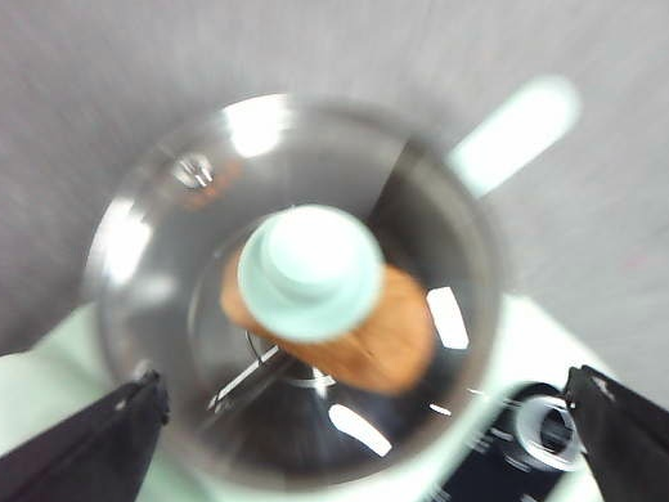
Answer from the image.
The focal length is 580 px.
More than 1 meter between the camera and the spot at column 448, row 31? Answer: no
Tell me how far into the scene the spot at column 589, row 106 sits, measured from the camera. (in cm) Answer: 42.0 centimeters
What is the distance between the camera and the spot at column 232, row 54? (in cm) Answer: 42.2 centimeters
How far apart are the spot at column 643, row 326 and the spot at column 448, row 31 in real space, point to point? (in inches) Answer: 9.9 inches
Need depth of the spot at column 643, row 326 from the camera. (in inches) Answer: 14.5 inches
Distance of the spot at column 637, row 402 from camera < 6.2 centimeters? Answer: no
